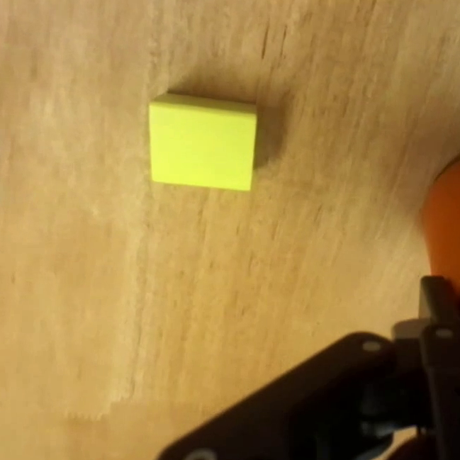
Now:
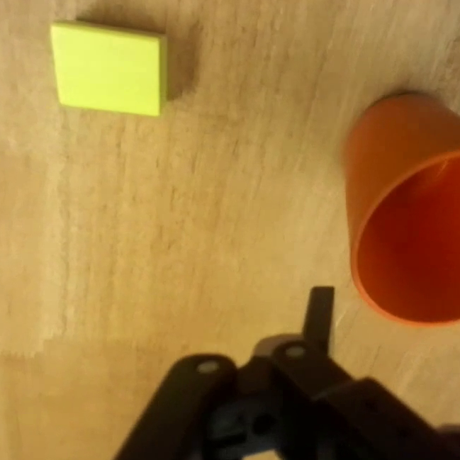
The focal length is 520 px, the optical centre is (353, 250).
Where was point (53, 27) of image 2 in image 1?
[150, 104]
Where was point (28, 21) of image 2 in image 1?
[120, 95]
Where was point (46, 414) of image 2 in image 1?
out of view
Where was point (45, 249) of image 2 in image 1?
[119, 314]
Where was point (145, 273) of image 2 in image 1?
[216, 338]
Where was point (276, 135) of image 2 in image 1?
[360, 201]
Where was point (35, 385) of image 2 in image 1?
[98, 447]
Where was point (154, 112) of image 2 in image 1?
[246, 187]
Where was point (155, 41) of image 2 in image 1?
[253, 118]
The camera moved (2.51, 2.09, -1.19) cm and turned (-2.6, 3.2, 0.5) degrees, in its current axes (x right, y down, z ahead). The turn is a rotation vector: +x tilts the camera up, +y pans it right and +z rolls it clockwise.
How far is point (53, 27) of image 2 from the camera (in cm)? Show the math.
In image 1: (150, 104)
Lens distortion: small
Without the rotation = (150, 104) rotated by (2.6, -3.2, -0.5) degrees = (111, 76)
Parallax in x = 111 - 53 = 58 px
Pixels from centre = 111 - 353 = -242 px
Depth = (focal length × move right - pixels from centre × move ahead) / parallax = (520 × 2.51 - (-242) × (-1.19)) / 58 = (1305.2 - 287.98) / 58 = 1017.22 / 58 = 17.5 cm
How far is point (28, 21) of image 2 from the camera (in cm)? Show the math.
In image 1: (120, 95)
Lens distortion: small
Without the rotation = (120, 95) rotated by (2.6, -3.2, -0.5) degrees = (79, 67)
Parallax in x = 79 - 28 = 51 px
Pixels from centre = 79 - 353 = -274 px
Depth = (focal length × move right - pixels from centre × move ahead) / parallax = (520 × 2.51 - (-274) × (-1.19)) / 51 = (1305.2 - 326.06) / 51 = 979.14 / 51 = 19.2 cm
